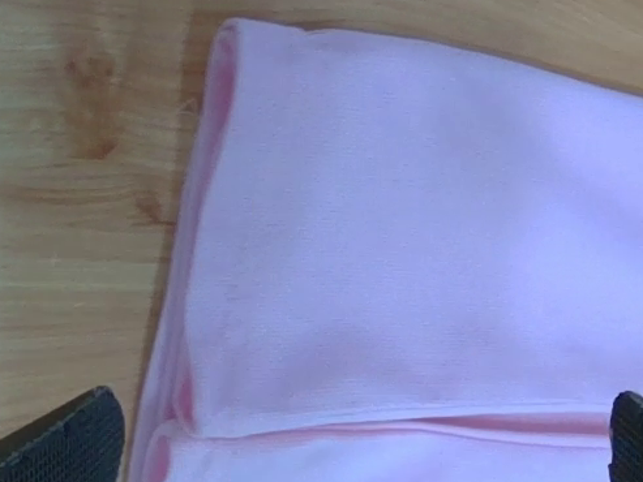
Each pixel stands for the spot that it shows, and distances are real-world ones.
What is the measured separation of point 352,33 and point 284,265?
64 mm

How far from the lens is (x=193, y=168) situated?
219mm

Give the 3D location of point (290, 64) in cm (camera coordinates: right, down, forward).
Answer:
(-0.8, -4.5, 22.0)

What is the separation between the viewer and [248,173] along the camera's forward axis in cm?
22.4

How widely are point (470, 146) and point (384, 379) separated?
72 mm

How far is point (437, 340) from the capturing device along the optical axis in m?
0.252

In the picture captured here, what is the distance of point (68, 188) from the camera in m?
0.211

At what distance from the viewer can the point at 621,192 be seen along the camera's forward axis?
0.260 metres

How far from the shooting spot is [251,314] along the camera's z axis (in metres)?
0.232

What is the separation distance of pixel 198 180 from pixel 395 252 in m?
0.059

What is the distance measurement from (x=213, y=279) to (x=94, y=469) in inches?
3.82

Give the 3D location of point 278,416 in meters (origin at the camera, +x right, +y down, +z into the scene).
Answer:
(-0.012, 0.051, 0.242)

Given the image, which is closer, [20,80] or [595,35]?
[20,80]

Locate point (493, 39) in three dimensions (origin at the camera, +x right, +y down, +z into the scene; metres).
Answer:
(0.048, -0.055, 0.235)

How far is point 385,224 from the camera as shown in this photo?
0.238 meters

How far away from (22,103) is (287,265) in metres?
0.077

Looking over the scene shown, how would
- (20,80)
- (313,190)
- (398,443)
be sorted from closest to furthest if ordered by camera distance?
(20,80), (313,190), (398,443)

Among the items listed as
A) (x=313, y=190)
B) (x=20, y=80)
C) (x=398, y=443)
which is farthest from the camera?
(x=398, y=443)

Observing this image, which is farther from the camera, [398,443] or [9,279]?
[398,443]

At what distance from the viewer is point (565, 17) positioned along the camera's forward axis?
9.47 inches

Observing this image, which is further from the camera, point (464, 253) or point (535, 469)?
point (535, 469)

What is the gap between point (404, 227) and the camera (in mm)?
240

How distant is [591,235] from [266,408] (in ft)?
0.371
